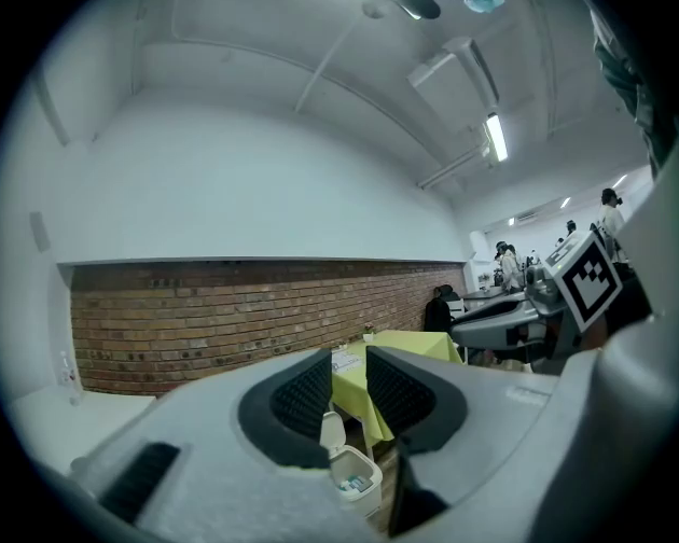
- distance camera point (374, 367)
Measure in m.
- roughly 0.092 m
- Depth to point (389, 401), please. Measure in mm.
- roughly 75 mm
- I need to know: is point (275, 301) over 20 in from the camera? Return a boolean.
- true
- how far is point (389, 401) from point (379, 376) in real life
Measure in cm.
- roughly 1.5 cm
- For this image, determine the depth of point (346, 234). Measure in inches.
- roughly 50.8 in
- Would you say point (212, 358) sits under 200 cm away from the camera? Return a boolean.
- true
